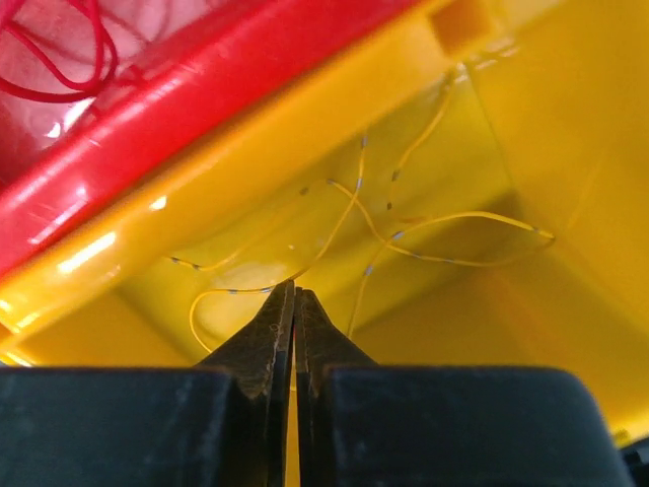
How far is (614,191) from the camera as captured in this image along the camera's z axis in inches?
3.90

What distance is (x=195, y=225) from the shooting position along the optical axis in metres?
0.069

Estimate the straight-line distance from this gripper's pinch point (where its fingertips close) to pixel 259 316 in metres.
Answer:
0.039

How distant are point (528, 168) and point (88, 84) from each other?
5.34 inches

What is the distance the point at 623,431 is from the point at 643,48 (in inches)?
3.62

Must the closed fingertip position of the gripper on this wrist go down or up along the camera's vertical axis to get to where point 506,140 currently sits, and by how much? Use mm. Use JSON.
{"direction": "up", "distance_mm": 50}

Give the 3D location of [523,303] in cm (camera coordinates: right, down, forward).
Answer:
(6.6, 2.0, 15.0)

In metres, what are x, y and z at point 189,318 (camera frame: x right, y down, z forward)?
(-0.054, 0.029, 0.170)

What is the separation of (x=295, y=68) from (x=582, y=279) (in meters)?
0.123

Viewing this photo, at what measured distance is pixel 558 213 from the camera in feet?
0.447

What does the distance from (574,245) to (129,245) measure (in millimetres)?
127

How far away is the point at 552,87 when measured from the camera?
9.8 centimetres

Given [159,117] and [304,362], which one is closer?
[159,117]

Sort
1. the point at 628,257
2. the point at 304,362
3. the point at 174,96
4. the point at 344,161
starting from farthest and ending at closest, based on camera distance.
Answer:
1. the point at 344,161
2. the point at 628,257
3. the point at 304,362
4. the point at 174,96

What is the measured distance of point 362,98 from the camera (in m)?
0.063

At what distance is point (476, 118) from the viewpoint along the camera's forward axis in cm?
14.8

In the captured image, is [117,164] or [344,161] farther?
[344,161]

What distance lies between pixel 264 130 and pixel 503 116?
0.097 m

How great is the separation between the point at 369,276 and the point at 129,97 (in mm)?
126

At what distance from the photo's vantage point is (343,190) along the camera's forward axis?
154 millimetres

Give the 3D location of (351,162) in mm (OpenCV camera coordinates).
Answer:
(9, -27, 150)

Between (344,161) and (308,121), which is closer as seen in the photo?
(308,121)

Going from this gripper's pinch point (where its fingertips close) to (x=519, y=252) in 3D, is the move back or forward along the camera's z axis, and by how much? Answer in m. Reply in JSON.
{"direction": "forward", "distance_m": 0.019}

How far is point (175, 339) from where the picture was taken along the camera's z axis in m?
0.173

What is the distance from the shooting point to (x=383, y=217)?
0.162 metres

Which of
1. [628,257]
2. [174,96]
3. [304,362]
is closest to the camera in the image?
[174,96]

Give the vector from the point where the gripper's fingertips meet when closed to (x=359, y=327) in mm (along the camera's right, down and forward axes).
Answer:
(25, 17, 33)
